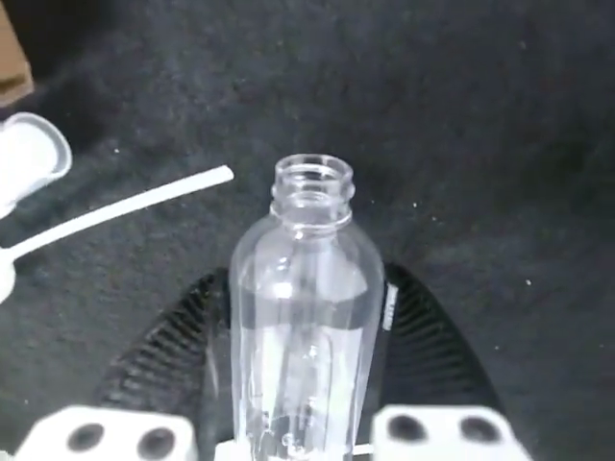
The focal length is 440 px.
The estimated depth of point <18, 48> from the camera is 11cm.
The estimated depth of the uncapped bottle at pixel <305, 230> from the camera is 11cm.
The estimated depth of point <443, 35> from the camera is 11cm.
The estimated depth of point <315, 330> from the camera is 11cm.
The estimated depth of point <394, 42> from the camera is 11cm.
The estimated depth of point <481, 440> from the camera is 7cm.
